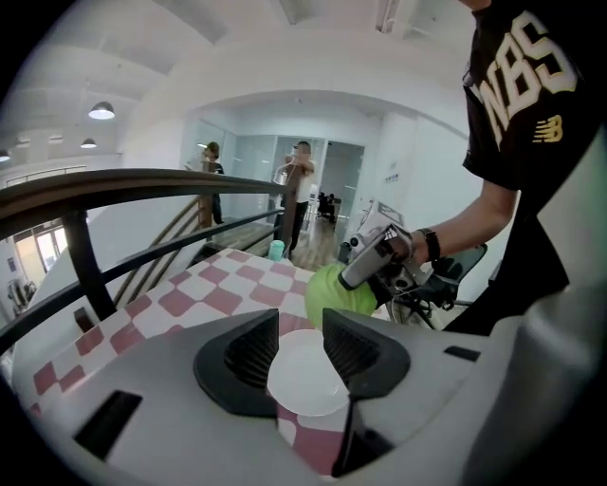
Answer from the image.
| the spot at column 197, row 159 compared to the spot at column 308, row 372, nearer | spot at column 308, row 372 |
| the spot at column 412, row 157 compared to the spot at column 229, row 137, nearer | spot at column 412, row 157 |
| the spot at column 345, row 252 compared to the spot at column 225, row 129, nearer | spot at column 345, row 252 |
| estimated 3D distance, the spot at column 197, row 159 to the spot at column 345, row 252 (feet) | 10 |
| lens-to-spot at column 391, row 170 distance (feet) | 6 |
